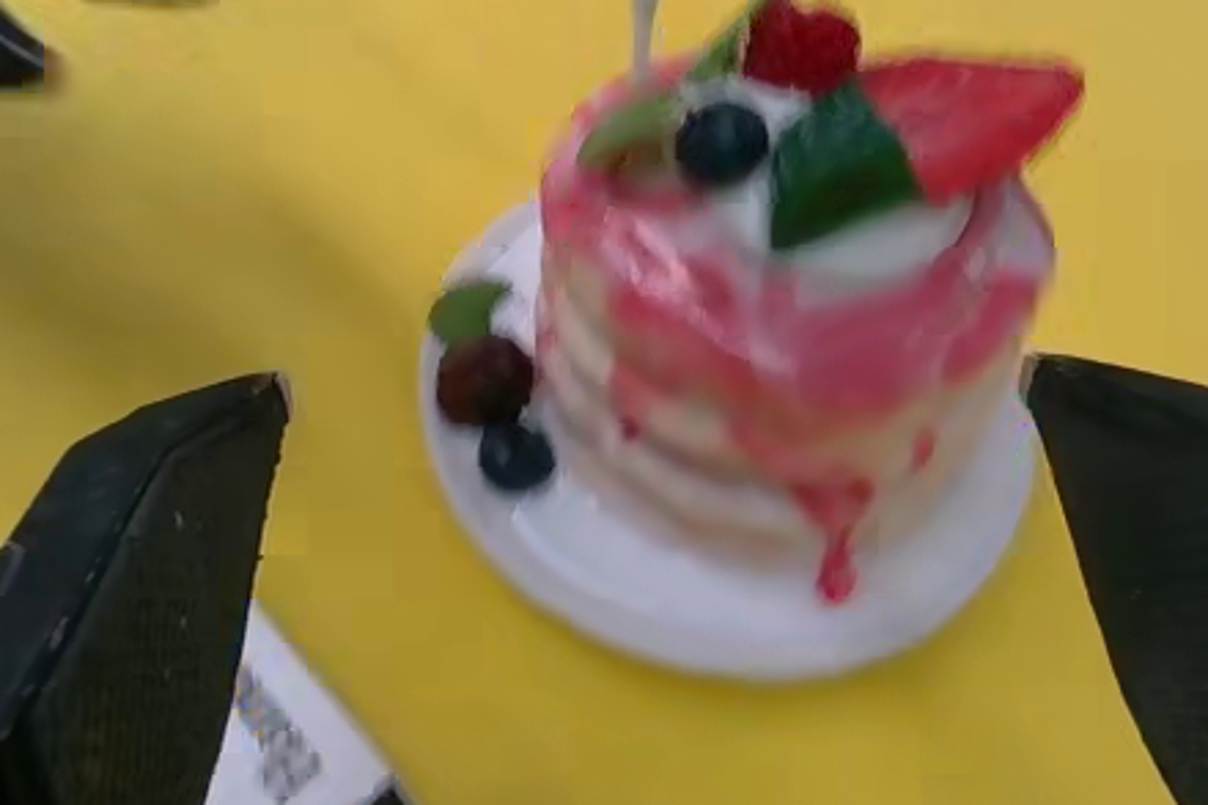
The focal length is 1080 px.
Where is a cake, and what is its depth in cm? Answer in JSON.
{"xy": [800, 248], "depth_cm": 15.9}
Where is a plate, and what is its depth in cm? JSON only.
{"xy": [660, 600], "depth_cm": 18.7}
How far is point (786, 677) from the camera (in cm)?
19.2
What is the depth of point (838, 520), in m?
0.182
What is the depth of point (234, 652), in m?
0.087
